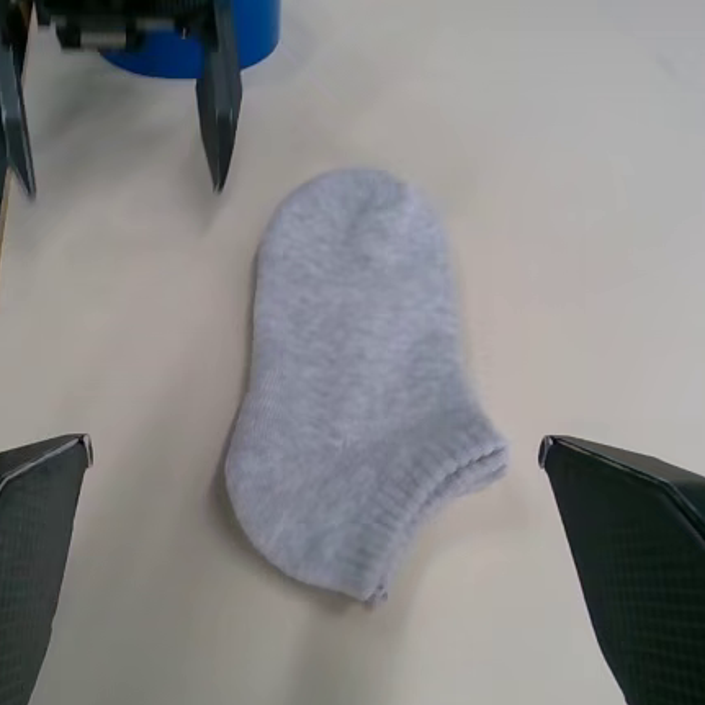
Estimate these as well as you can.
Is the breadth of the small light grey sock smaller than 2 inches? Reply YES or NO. NO.
